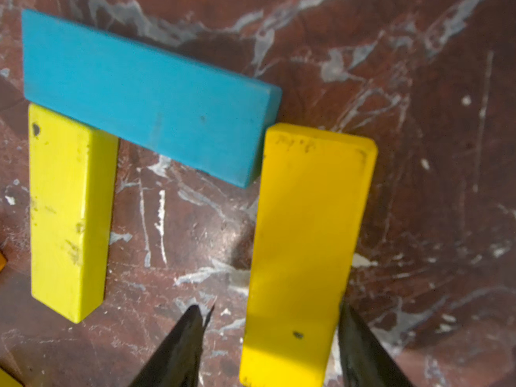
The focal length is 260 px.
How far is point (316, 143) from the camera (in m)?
0.07
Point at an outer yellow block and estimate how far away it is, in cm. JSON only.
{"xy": [317, 170], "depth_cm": 7.2}
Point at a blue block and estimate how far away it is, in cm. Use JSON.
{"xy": [195, 111], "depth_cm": 7.9}
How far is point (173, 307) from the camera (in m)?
0.12
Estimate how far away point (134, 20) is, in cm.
9.3
